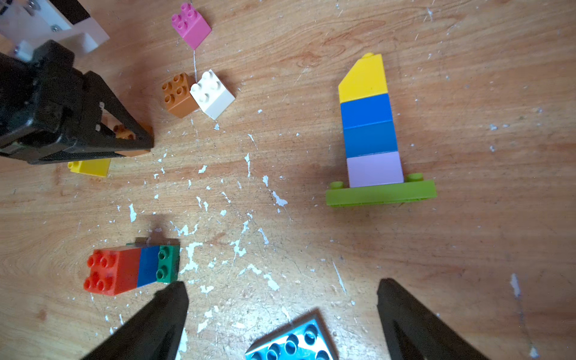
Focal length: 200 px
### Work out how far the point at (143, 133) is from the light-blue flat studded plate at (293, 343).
24.1 centimetres.

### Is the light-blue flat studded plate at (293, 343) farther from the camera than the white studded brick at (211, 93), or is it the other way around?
The white studded brick.

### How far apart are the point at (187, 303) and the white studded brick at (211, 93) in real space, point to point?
17.0 centimetres.

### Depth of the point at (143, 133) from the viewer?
22.8 centimetres.

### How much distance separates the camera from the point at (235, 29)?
23.3 centimetres.

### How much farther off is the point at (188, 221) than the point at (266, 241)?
2.9 centimetres.

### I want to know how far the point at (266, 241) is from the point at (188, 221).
8.8 centimetres.

